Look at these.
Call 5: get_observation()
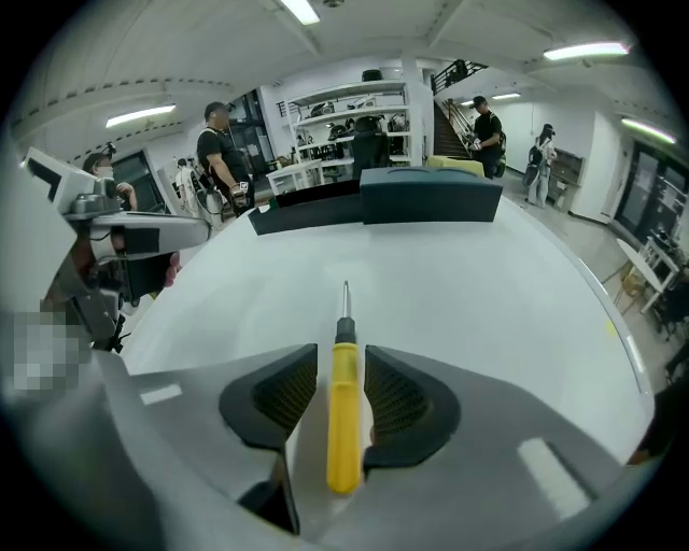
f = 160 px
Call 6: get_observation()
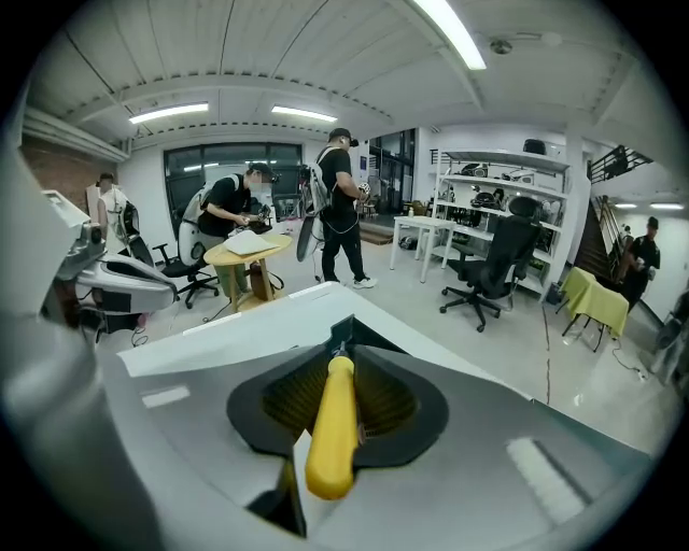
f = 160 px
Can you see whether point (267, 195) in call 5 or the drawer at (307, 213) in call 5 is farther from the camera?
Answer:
point (267, 195) in call 5
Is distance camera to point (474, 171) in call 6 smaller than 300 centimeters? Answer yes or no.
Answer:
Yes
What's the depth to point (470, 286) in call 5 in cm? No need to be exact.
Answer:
Depth: 15 centimeters.
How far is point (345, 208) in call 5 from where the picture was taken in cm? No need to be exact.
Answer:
Looks like 27 centimeters.
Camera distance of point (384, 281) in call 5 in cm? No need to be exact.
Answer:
Close to 18 centimeters.
